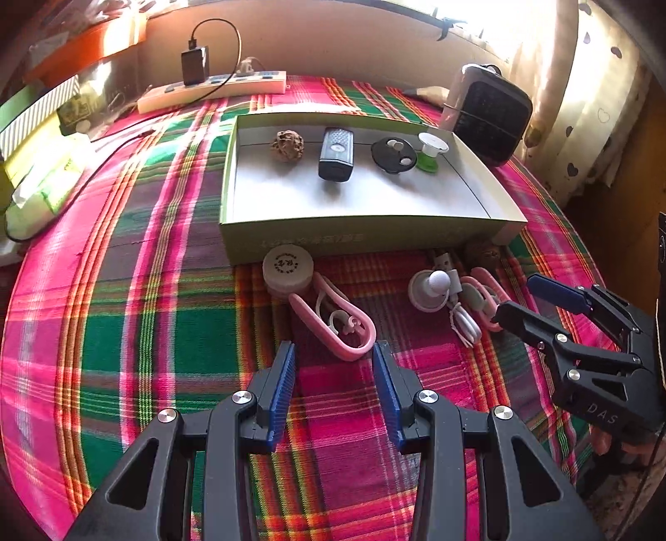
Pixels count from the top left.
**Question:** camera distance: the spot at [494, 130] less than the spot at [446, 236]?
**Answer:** No.

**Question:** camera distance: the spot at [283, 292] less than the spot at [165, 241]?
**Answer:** Yes.

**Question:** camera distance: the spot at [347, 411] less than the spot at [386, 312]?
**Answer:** Yes.

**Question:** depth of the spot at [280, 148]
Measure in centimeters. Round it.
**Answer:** The camera is separated from the spot at [280, 148] by 19 cm.

